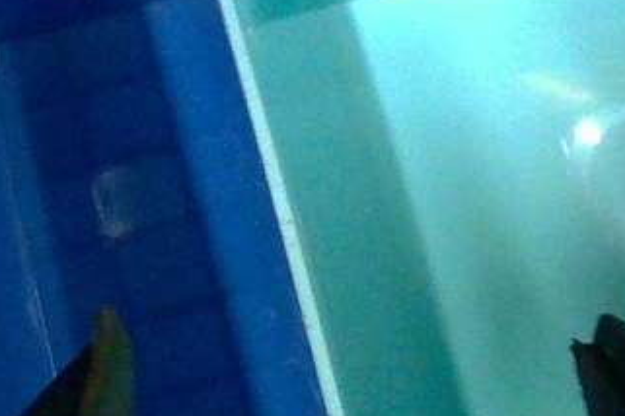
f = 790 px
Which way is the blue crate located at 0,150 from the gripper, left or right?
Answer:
Left, judging by the image.
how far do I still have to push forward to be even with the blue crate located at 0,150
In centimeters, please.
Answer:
19.5 centimeters.
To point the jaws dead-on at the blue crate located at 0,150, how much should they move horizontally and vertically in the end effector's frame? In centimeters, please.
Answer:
Move the gripper 11.9 centimeters left and 7.6 centimeters down.
